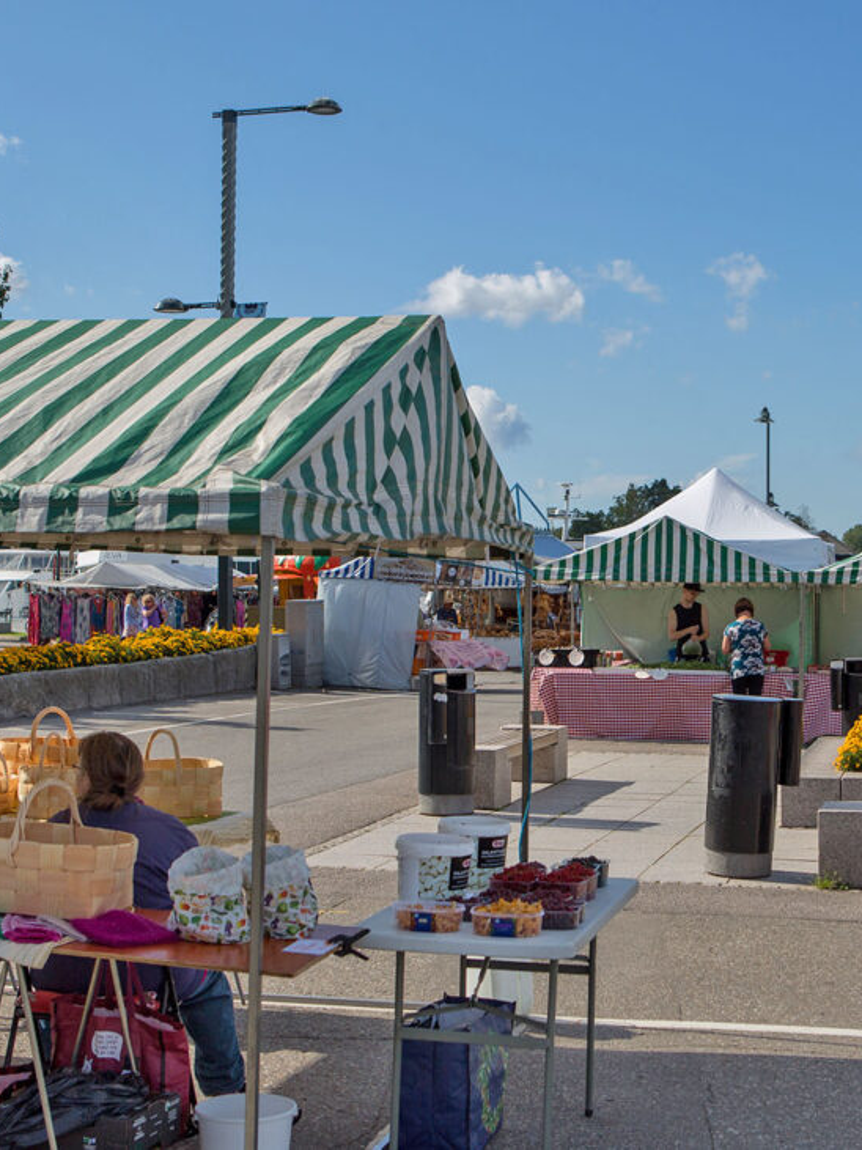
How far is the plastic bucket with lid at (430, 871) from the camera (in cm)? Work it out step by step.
Edges: (397, 866), (474, 866)
Physical span: about 25.6 cm
Apparent span = 474 - 397 = 77 px
Focal length: about 1460 px
Distance = focal length * physical span / apparent span = 1460 * 25.6 / 77 = 485.4 cm
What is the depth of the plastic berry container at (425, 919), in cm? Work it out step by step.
Edges: (395, 916), (462, 916)
Physical span: about 21.6 cm
Apparent span = 462 - 395 = 67 px
Distance = focal length * physical span / apparent span = 1460 * 21.6 / 67 = 470.7 cm
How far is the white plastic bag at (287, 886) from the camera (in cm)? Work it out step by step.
Edges: (288, 845), (288, 940)
Physical span: about 28.9 cm
Apparent span = 940 - 845 = 95 px
Distance = focal length * physical span / apparent span = 1460 * 28.9 / 95 = 444.1 cm
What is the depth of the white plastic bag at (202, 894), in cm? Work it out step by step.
Edges: (207, 846), (207, 942)
Physical span: about 28.8 cm
Apparent span = 942 - 846 = 96 px
Distance = focal length * physical span / apparent span = 1460 * 28.8 / 96 = 438.0 cm
